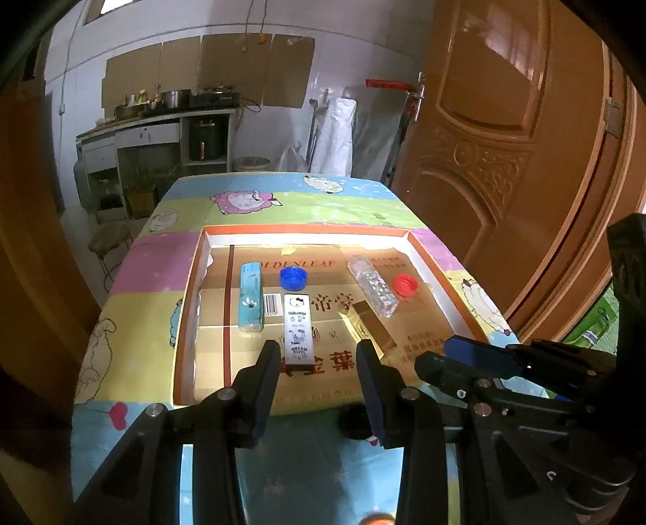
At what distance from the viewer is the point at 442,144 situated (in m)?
0.722

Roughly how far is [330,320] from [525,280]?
53.5 cm

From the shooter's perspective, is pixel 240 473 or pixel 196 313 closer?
pixel 240 473

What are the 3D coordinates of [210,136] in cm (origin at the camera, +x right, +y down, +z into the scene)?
(-71.2, -93.9, 128.8)

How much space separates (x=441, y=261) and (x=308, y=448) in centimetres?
34.6

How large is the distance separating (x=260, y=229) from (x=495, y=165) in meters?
0.652

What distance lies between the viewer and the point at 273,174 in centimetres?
54.4

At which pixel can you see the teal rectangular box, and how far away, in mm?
[251, 297], 233 mm

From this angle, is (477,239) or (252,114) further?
(252,114)

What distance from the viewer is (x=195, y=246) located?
0.998ft

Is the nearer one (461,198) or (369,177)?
(461,198)

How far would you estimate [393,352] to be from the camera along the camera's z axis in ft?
0.756

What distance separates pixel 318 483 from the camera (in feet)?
0.443

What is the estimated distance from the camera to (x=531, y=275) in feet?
1.432

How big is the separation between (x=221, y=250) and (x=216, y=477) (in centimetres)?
29.2

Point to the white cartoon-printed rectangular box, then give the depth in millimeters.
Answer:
(298, 328), 219 millimeters

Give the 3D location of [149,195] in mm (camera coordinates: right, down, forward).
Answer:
(-1182, -598, 1343)

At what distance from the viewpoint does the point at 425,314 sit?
10.76 inches

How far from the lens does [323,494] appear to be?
0.129m
